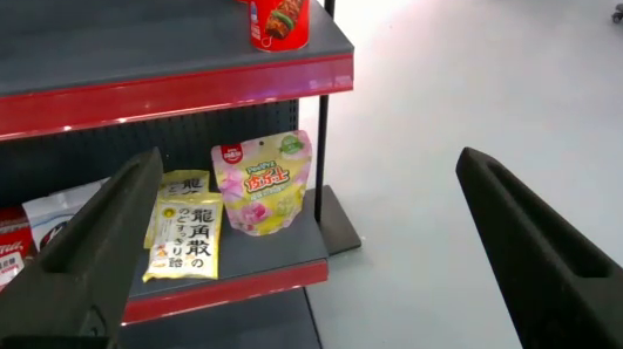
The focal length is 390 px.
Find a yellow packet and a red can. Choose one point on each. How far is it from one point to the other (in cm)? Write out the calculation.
Yellow packet: at (183, 252), depth ≈ 70.7 cm
Red can: at (272, 26), depth ≈ 39.5 cm
Gap in the image plane ≈ 33.9 cm
Depth gap = 70.7 - 39.5 = 31.2 cm
Straight-line distance = √(gap in the image plane² + depth gap²) = √(33.9² + 31.2²) = 46.1 cm
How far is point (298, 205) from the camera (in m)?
0.77
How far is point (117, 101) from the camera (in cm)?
38.3
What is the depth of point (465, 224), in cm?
144.8
